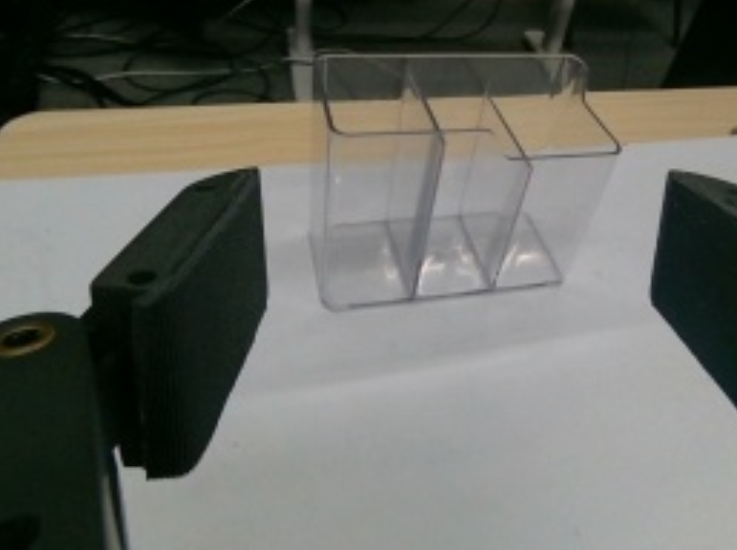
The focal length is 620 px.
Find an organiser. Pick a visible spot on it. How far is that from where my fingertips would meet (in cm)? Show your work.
Where the fingertips would meet: at (478, 242), depth ≈ 11.2 cm
Organiser: at (468, 150), depth ≈ 24.4 cm
Ahead = object depth − fingertip depth = 24.4 − 11.2 = 13.2 cm
Right of the fingertips ≈ 0.9 cm
Down from the fingertips ≈ -2.8 cm
Distance = √(ahead² + right² + down²) = √(13.2² + 0.9² + (-2.8)²) = 13.5 cm
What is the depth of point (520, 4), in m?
2.07
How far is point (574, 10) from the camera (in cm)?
211.7
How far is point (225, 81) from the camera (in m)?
1.55
